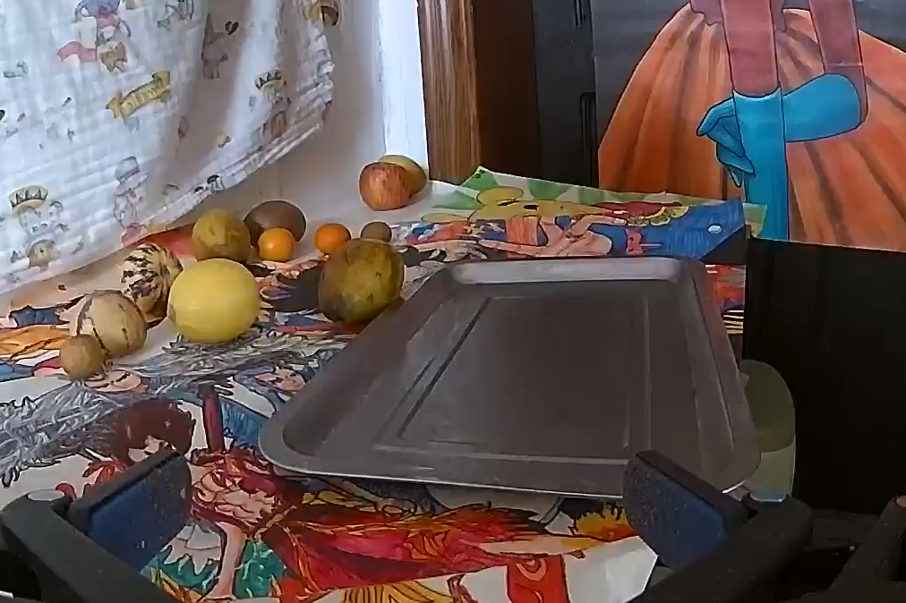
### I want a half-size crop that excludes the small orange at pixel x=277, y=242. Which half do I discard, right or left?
left

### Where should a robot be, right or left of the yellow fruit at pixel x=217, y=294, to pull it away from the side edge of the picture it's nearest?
right

